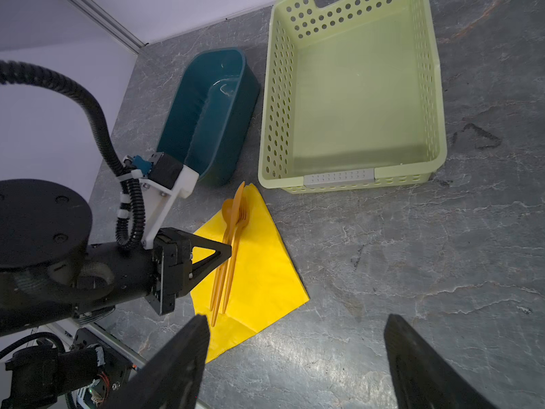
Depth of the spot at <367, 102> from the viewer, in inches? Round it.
Looks like 13in.
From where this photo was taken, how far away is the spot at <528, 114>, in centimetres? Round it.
23cm, roughly.
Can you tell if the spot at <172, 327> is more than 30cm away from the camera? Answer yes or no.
Yes.
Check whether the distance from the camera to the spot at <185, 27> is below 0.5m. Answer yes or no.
No.
